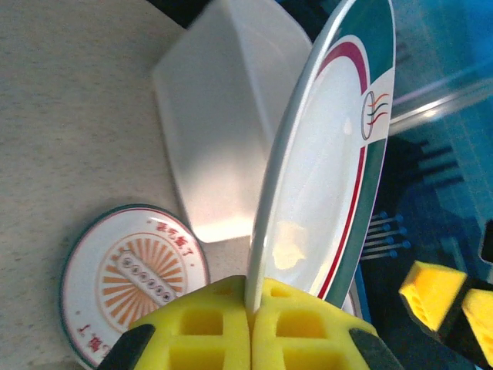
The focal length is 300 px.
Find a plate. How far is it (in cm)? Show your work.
Position in the image: (137, 258)
Edge pixels: (62, 318), (185, 226)
Apparent span = sqrt((185 - 62)^2 + (318 - 226)^2) = 154 px
Real span ≈ 16.3 cm
Depth = focal length * real span / apparent span = 300 * 16.3 / 154 = 31.8 cm
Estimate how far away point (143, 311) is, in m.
0.324
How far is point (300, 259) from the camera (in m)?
0.165
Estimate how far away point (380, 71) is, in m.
0.163
